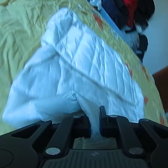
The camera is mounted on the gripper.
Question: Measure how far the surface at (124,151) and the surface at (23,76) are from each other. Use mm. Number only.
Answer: 208

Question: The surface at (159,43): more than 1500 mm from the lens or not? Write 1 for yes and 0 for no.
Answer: 1

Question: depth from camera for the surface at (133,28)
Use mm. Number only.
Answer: 1865

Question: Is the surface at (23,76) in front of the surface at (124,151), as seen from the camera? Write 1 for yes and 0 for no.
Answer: 0

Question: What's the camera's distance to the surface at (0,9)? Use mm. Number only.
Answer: 257

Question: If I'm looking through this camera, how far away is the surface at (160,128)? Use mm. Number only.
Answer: 78

